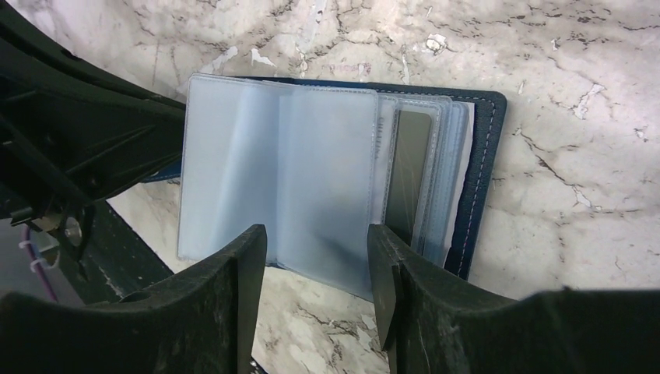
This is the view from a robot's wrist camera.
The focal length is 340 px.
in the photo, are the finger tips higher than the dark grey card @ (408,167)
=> No.
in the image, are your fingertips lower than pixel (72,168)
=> Yes.
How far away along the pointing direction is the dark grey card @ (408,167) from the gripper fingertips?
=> The dark grey card @ (408,167) is 1.5 centimeters ahead.
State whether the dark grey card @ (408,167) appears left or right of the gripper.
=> Right, judging by the image.
